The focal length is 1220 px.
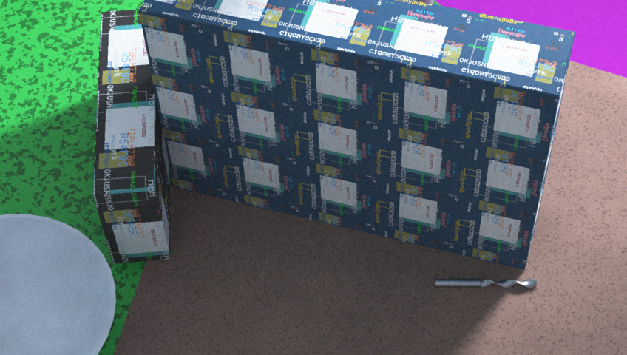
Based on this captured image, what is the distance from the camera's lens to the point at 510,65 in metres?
0.739

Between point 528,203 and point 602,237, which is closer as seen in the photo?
point 528,203

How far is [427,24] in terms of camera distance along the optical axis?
2.501ft

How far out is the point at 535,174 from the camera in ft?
2.579

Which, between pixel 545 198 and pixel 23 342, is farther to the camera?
pixel 545 198

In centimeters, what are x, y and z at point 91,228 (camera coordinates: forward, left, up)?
(90.7, 16.6, -3.8)

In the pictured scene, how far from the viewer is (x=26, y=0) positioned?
41.60 inches

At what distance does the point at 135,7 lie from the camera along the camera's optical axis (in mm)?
1048

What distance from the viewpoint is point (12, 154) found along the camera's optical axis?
0.952 meters

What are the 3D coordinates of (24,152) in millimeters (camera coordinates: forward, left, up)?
(953, 227, 19)

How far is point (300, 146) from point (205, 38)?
10.8cm

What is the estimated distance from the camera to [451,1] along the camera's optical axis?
2105 millimetres

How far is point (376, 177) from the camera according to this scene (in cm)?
84.0

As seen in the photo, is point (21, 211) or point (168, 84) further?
point (21, 211)

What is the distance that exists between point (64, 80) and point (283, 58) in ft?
0.960

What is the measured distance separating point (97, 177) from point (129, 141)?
0.036 metres

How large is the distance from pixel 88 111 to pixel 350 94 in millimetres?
284
